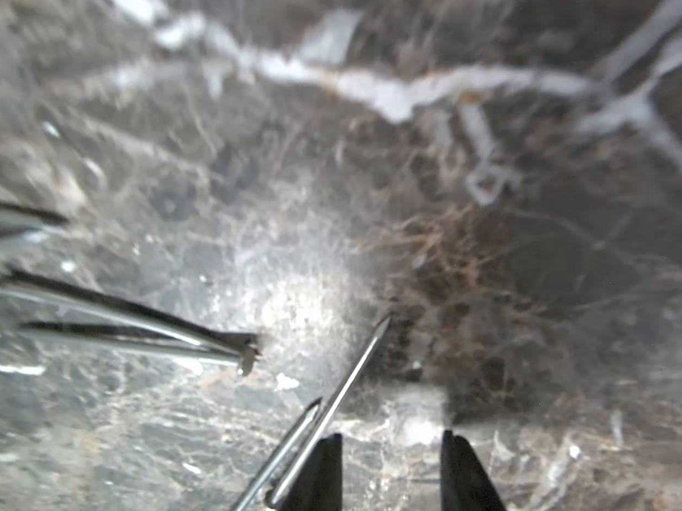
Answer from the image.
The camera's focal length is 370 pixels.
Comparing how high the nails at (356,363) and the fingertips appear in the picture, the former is higher.
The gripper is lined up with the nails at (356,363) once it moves 0.009 meters to the left and 0.015 meters up.
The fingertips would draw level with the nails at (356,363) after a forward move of 0.013 meters.
